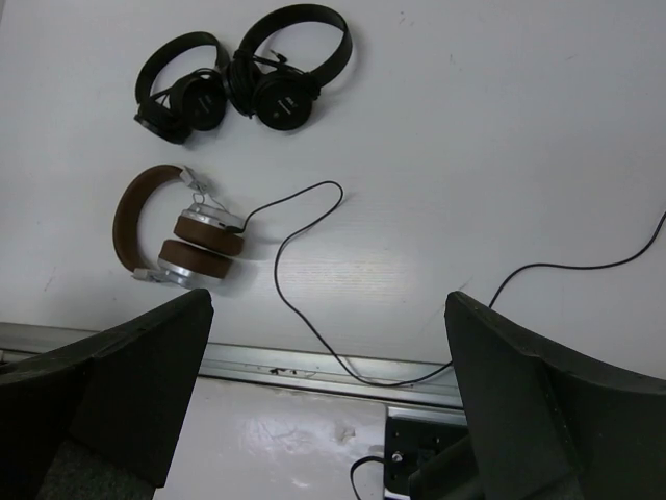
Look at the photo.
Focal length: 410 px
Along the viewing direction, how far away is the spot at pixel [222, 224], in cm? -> 46.8 centimetres.
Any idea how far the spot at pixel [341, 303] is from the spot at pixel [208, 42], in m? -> 0.427 metres.
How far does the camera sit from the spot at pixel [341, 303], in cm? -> 46.2 centimetres.
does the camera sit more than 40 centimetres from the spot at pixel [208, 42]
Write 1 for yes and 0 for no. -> 1
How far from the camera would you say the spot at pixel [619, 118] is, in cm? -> 39.7 centimetres.
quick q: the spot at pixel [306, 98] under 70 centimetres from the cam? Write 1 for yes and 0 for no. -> 1
